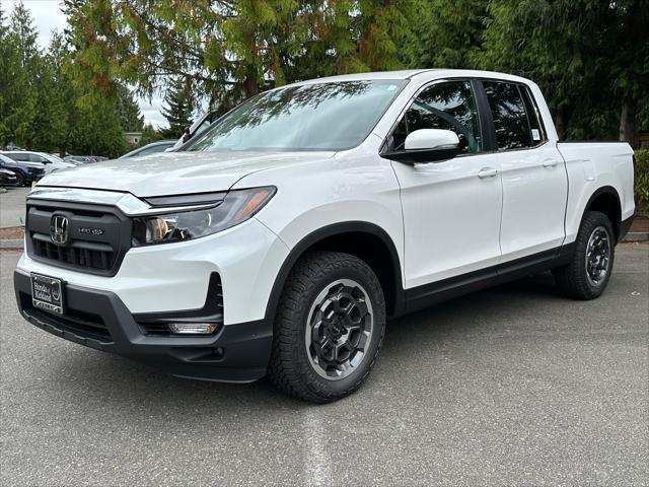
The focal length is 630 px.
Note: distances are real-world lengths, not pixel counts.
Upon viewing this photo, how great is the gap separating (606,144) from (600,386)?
2.70 m

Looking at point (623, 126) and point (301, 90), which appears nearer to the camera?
point (301, 90)

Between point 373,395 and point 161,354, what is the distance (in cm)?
126

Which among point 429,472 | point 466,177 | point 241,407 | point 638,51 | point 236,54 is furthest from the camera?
point 638,51

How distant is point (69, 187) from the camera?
3205 mm

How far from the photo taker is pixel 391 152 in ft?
11.9

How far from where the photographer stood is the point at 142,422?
3.22 m

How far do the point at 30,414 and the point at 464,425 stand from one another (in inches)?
88.6

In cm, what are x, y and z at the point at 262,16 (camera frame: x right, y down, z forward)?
(-81, -294, 819)

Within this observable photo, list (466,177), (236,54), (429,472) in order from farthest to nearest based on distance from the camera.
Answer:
(236,54), (466,177), (429,472)

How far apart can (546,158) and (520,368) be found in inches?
67.7

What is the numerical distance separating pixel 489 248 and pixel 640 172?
7.62 metres

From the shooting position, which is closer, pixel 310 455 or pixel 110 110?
pixel 310 455

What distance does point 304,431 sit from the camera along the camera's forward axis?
10.2ft

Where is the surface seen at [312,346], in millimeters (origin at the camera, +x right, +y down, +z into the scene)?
(-60, 534, 3271)

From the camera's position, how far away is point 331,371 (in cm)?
340

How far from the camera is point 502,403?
3391 mm

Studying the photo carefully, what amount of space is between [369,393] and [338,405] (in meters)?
0.25

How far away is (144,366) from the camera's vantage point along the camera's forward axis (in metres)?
3.99

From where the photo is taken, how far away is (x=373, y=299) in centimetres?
351

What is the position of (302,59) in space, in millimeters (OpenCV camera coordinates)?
(-333, -2807, 9625)

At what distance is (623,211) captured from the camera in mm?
5762

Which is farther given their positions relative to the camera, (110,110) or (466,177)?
(110,110)
